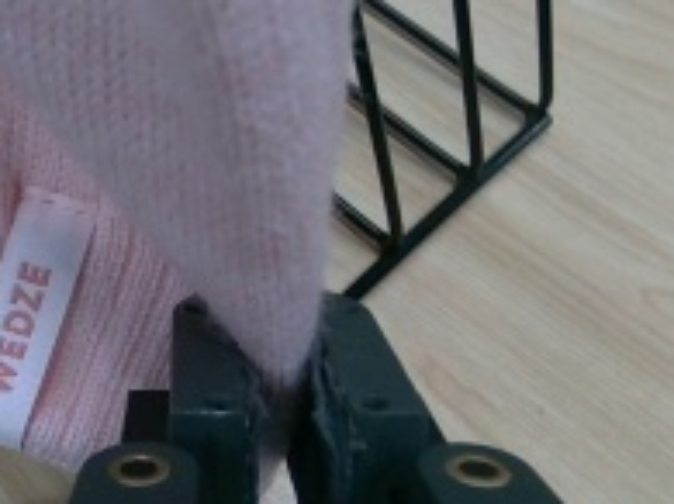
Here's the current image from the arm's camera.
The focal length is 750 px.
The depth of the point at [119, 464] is 2.6 inches.
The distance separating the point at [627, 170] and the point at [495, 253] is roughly 1.9 inches.
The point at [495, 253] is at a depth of 8.1 inches.
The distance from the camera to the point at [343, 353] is 3.5 inches.
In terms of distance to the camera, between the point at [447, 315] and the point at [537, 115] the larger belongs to the point at [537, 115].
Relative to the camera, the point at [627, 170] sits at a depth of 8.9 inches.
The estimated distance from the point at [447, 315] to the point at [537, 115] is 2.7 inches.
